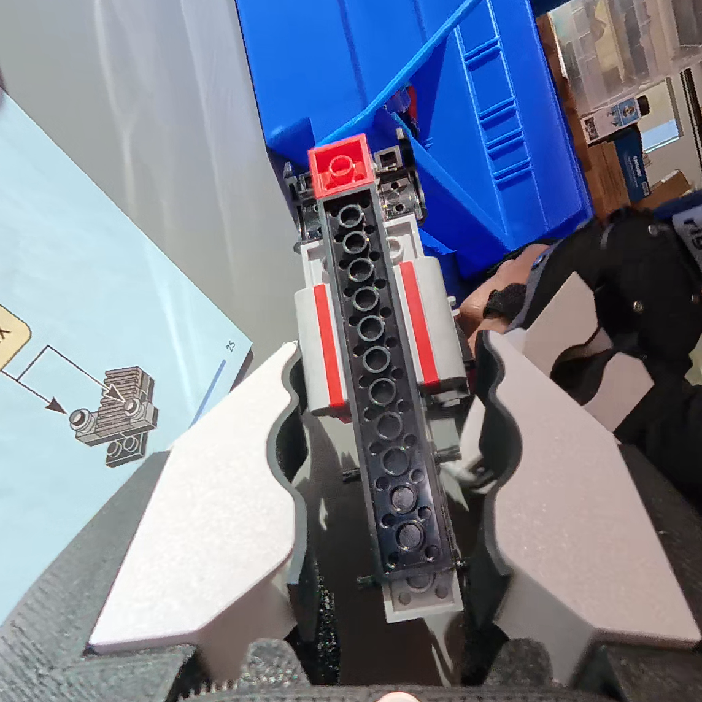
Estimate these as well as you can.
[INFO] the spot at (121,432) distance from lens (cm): 12.1
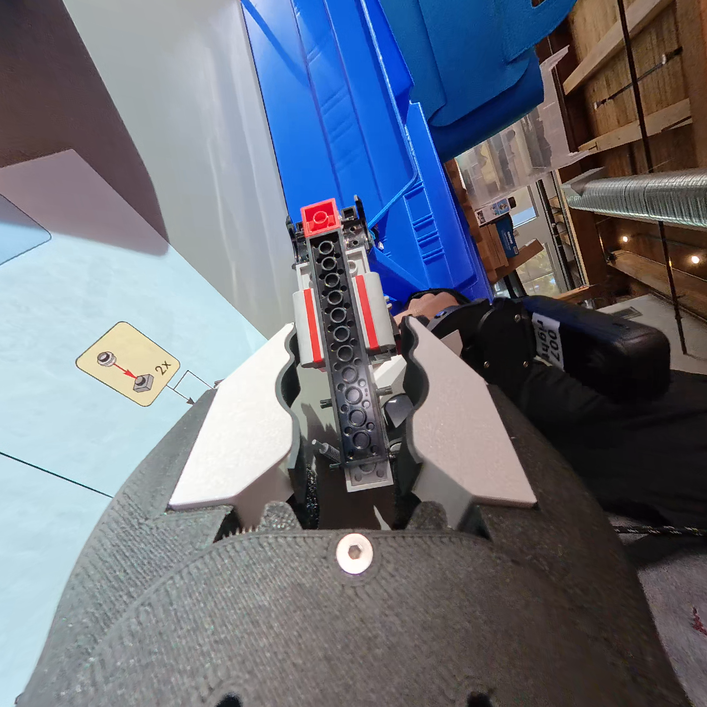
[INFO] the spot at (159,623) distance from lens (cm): 4.3
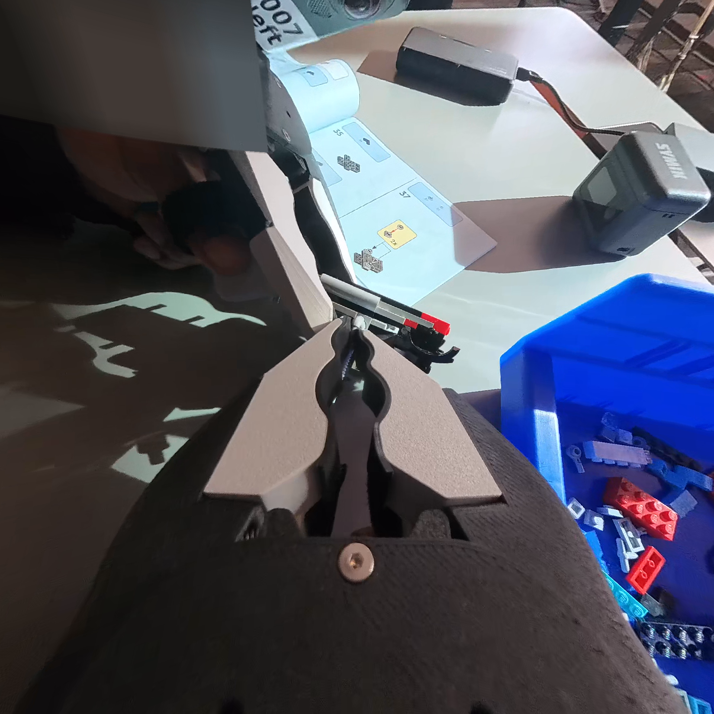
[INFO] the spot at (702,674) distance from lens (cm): 14.8
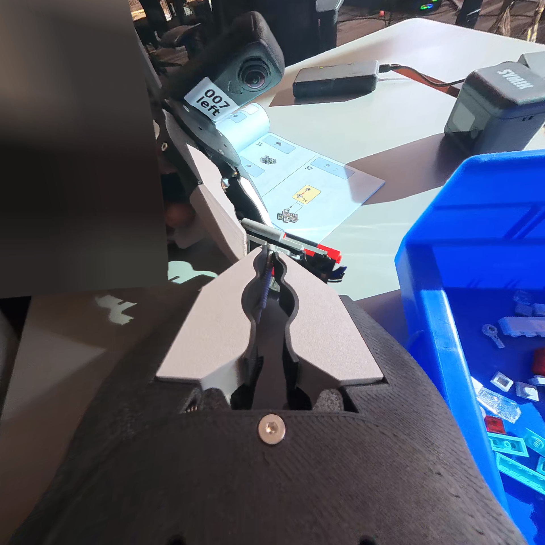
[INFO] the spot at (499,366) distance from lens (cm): 14.5
